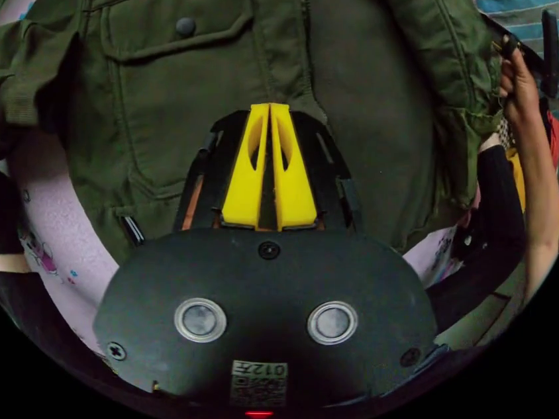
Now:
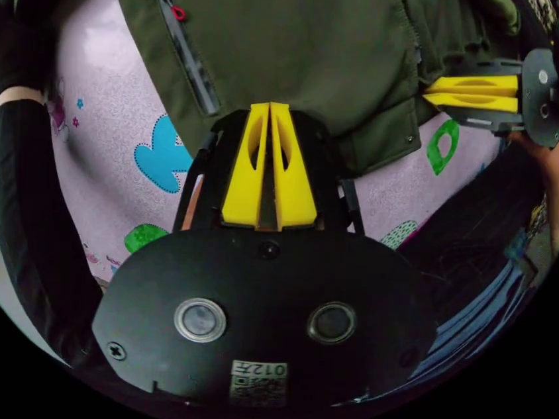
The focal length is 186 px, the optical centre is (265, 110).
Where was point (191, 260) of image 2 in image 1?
on the gripper
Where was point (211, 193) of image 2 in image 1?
on the gripper
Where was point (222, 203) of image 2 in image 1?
on the gripper
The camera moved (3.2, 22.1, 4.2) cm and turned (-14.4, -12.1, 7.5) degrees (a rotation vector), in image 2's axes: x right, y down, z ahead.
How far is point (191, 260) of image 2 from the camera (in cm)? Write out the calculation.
Match in image 1: it moves with the camera, so can't triangulate
Estimated depth ≈ 4.2 cm
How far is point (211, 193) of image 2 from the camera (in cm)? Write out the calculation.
Match in image 1: it moves with the camera, so can't triangulate
Estimated depth ≈ 6.8 cm
